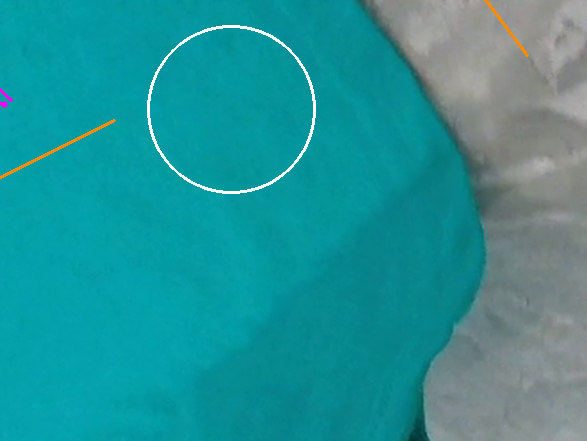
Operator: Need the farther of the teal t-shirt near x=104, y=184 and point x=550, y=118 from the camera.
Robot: The teal t-shirt near x=104, y=184, it's more distant.
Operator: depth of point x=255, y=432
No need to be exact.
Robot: Looks like 0.21 m.
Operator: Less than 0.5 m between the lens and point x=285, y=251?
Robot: yes
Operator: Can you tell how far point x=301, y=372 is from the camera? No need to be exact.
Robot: Approximately 0.20 m.
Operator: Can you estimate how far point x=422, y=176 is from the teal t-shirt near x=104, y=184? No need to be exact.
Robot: They're about 0.11 m apart.
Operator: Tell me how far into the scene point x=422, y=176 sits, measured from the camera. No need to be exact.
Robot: It's roughly 0.17 m from the lens.
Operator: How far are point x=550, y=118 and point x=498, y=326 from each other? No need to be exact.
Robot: That's roughly 0.05 m.
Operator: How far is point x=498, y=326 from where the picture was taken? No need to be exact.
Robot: 0.17 m from the camera.
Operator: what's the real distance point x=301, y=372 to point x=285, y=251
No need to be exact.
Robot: It comes to 0.04 m.
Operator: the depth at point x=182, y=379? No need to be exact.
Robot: I'd estimate 0.22 m.
